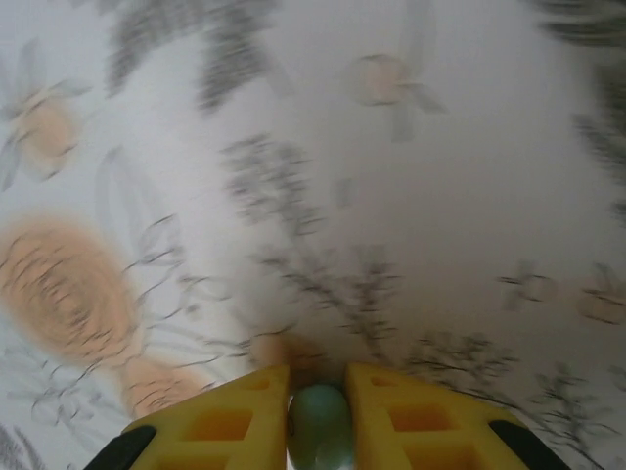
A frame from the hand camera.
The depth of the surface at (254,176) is 3.0 inches.
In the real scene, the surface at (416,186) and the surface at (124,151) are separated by 2.3 inches, point to point.
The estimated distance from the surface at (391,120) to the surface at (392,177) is 0.4 inches.
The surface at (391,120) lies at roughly 2.7 inches from the camera.
